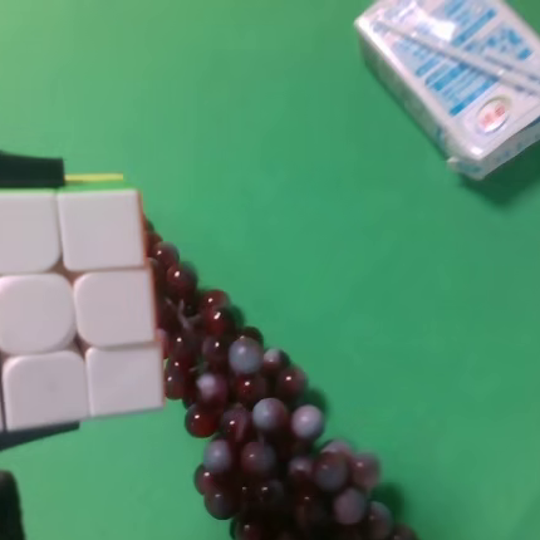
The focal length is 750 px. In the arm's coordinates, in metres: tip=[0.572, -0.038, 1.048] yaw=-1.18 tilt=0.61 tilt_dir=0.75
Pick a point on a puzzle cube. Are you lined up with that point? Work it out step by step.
Puzzle cube: pixel (21, 308)
Spot straight below the gripper: (423, 459)
Error right in the image: about -0.073 m
Error up in the image: about 0.040 m
Image right, in the arm's axes = (cos(yaw), sin(yaw)) = (cos(-1.18), sin(-1.18)) = (0.381, -0.925)
Image up, in the arm's axes = (-sin(yaw), cos(yaw)) = (0.925, 0.381)
Move = error right * image right + error up * image up = -0.073 * (0.381, -0.925) + 0.040 * (0.925, 0.381) = (0.009, 0.083) m
Goal = tip + move = (0.572, -0.038) + (0.009, 0.083) = (0.581, 0.045) m
Distance to move = sqrt(0.009^2 + 0.083^2) = 0.083 m
Lined up (within 0.02 m)? 0.083 >= 0.02, so no
